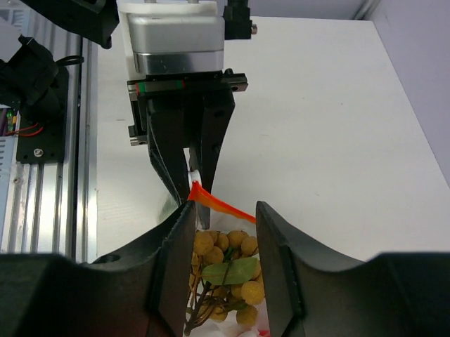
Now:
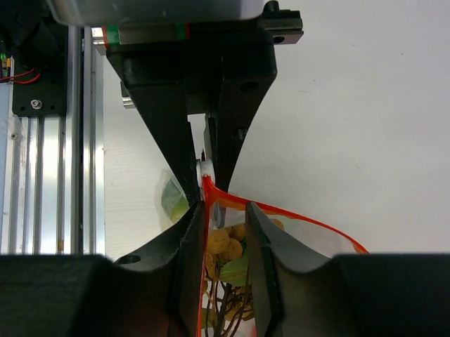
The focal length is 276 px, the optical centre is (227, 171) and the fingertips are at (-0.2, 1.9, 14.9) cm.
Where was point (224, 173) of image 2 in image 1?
[206, 181]
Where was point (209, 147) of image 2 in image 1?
[195, 164]
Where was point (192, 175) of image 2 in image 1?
[185, 182]
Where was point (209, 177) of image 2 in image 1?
[197, 182]
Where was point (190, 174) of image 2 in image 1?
[183, 181]
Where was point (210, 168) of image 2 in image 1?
[197, 175]
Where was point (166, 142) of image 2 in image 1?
[168, 156]
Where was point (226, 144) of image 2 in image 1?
[207, 156]
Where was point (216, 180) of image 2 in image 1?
[202, 184]
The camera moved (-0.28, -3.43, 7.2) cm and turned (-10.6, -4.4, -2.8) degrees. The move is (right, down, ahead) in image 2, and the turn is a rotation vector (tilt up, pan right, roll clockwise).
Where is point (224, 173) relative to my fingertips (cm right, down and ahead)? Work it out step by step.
Match in image 1: (206, 181)
Lens distortion: small
Corrected for the turn = (206, 181) rotated by (10.6, 4.4, 2.8) degrees = (228, 129)
Disparity in y = 129 − 173 = -44 px
Pixels from centre = 129 − 171 = -42 px
Depth = (focal length × move down − pixels from centre × move ahead) / disparity = (276 × (-3.43) − (-42) × 7.2) / (-44) = (-946.68 − (-302.4)) / (-44) = -644.28 / (-44) = 14.6 cm
Right of the camera = (x − centre x) × depth / focal length = (224 − 227) × 14.6 / 276 = -0.2 cm
Down from the camera = (y − centre y) × depth / focal length = (173 − 171) × 14.6 / 276 = 0.1 cm
From the fingertips = (right, down, depth) − fingertips = (-0.2, 0.1, 14.6) − (-0.2, 1.9, 14.9) = (0.0, -1.8, -0.3) cm
If I closed now, would that point be between the fingertips? maybe
